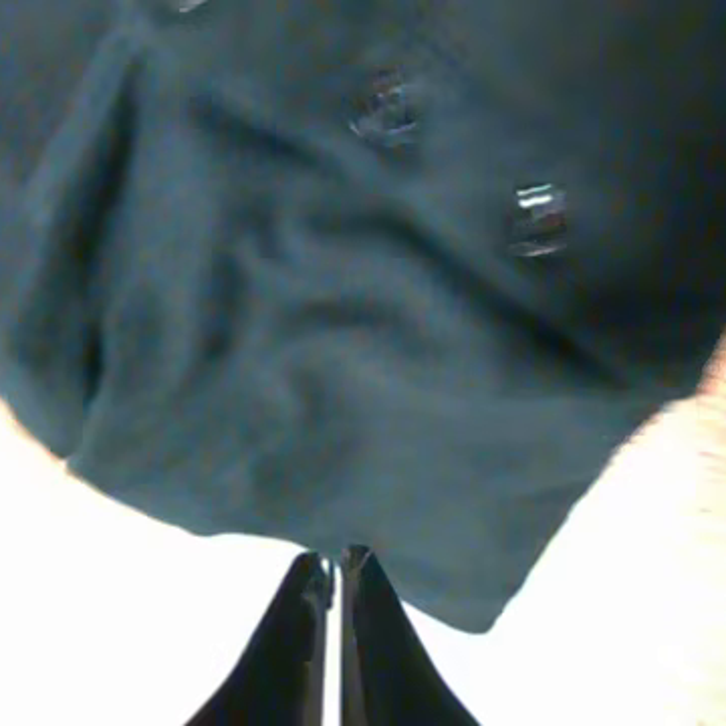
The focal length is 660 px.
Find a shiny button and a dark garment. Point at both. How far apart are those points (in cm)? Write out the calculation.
Shiny button: at (539, 228), depth ~ 16.1 cm
Dark garment: at (333, 351), depth ~ 18.7 cm
Difference in the image plane ~ 5.9 cm
Depth difference = 18.7 - 16.1 = 2.6 cm
Straight-line distance = sqrt(difference in the image plane**2 + depth difference**2) = sqrt(5.9**2 + 2.6**2) = 6.4 cm
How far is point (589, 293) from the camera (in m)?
0.16
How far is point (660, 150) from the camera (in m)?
0.15
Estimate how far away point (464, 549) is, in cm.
19.1
